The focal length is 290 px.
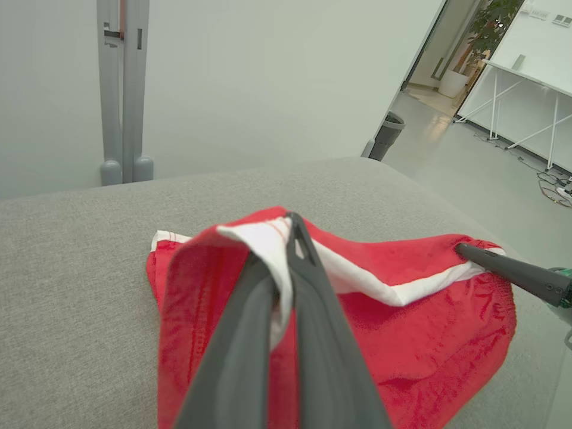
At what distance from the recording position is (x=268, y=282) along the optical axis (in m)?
0.072

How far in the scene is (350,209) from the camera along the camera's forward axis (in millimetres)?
465

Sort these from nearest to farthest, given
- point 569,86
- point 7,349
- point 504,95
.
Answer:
1. point 7,349
2. point 569,86
3. point 504,95

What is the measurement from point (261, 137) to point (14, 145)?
558mm

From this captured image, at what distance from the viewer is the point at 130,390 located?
0.191 metres

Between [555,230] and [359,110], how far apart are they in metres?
2.013

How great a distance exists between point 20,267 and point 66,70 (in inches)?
15.33

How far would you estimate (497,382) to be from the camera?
310 mm

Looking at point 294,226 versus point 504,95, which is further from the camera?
point 504,95

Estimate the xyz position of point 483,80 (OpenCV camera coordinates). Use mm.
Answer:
(2433, -1657, 3555)

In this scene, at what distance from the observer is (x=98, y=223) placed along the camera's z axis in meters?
0.293

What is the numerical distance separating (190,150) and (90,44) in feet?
0.992

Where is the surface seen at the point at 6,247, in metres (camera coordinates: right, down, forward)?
(-0.249, 0.030, 0.241)

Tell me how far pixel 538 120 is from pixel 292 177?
13.417 feet

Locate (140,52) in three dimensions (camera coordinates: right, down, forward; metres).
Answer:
(-0.267, -0.298, 0.509)

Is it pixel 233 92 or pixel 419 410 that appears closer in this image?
pixel 419 410

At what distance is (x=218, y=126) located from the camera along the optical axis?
0.721 metres

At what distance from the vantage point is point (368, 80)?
0.980 meters

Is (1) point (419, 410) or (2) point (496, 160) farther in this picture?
(2) point (496, 160)

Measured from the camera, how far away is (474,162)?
9.203ft

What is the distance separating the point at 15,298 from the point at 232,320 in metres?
0.249

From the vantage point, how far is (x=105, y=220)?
0.300 m

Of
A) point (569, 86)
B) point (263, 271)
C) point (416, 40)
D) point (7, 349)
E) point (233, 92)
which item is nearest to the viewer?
point (263, 271)
